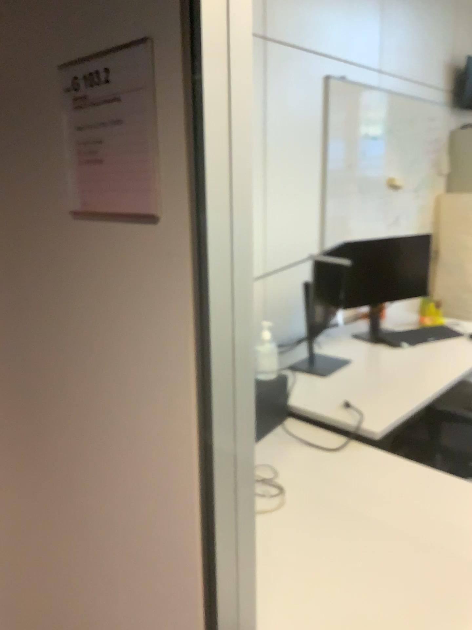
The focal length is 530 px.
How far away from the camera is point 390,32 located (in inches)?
77.6

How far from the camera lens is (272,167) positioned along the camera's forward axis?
2389mm

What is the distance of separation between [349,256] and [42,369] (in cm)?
157

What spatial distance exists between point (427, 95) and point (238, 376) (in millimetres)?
1588

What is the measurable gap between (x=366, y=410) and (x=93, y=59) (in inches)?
58.1

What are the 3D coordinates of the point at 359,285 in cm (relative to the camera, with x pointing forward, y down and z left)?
(226, -10, -53)

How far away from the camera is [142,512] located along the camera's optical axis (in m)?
0.85

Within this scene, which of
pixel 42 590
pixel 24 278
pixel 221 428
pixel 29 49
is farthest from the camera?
pixel 42 590

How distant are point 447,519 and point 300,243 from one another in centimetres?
143

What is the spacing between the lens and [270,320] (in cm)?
246

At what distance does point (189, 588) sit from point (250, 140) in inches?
25.2

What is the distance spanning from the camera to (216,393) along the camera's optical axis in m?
0.72

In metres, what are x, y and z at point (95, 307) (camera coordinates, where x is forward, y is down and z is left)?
(0.84, 0.00, 0.22)

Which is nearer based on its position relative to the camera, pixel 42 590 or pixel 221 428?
pixel 221 428

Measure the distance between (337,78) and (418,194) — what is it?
59 centimetres

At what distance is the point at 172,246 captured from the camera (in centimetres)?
68

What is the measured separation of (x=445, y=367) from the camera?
213 cm

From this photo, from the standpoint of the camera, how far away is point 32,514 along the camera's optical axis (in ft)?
3.68

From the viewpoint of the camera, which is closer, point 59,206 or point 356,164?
point 59,206

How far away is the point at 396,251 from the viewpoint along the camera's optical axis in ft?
6.88

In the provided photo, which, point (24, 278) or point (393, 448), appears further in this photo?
point (393, 448)

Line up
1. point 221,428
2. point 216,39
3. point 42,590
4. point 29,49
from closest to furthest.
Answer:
point 216,39, point 221,428, point 29,49, point 42,590

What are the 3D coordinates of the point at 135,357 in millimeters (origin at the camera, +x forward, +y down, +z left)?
(792, 72, 148)
